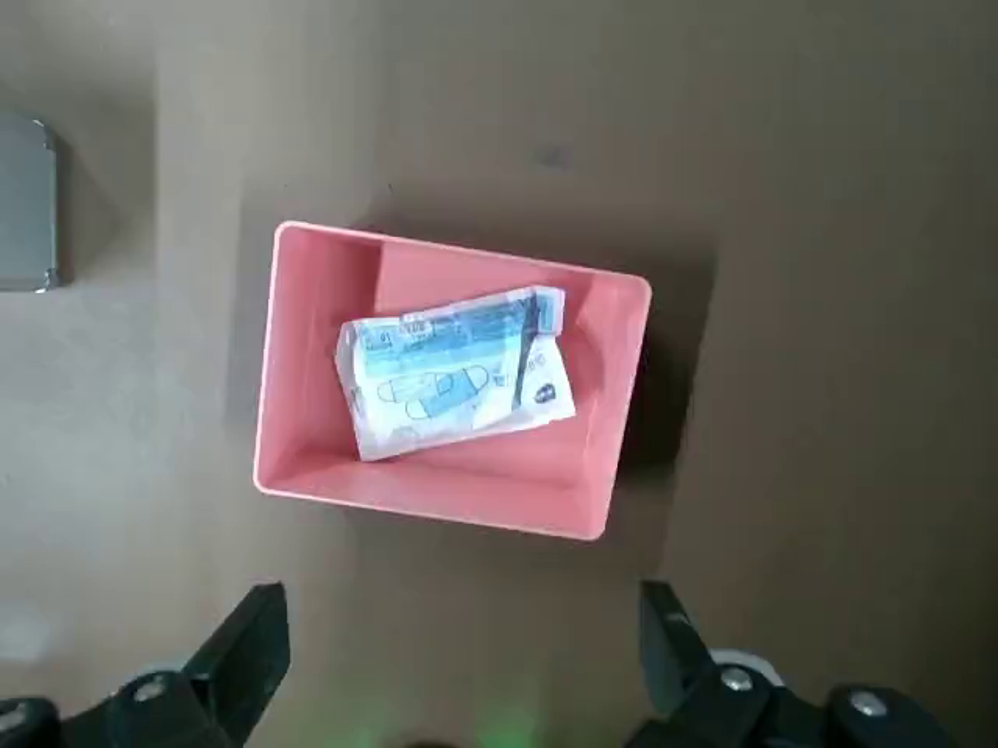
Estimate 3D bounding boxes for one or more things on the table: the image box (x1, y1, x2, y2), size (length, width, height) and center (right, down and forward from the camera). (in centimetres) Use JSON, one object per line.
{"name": "pink plastic bin", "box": [254, 223, 650, 539], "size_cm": [32.4, 24.6, 9.4], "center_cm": [-4.4, 0.4, 57.6]}

